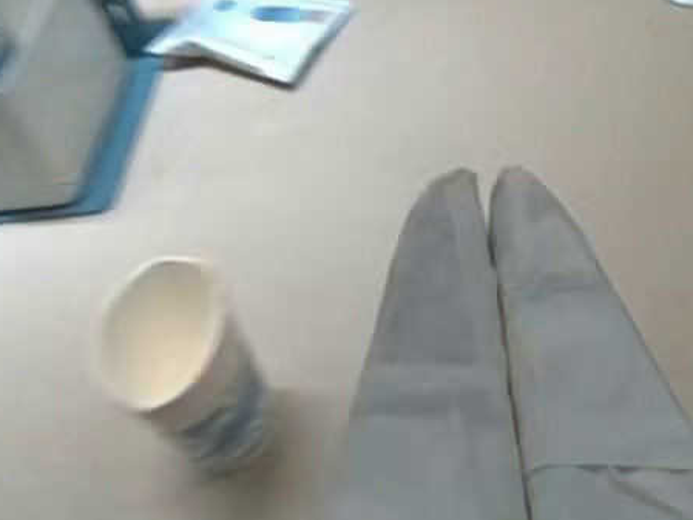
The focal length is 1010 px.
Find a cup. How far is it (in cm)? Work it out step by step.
Pixel: (175, 360)
Edge pixels: (134, 273), (220, 471)
Size in the image = √((220 - 134)² + (471 - 273)²) = 216 px
Actual size ≈ 10.4 cm
Distance from the camera = focal length × actual size / size in the image = 1010 × 10.4 / 216 = 48.6 cm
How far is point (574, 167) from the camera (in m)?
0.60
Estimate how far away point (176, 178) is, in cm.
67.6
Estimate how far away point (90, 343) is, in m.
0.60
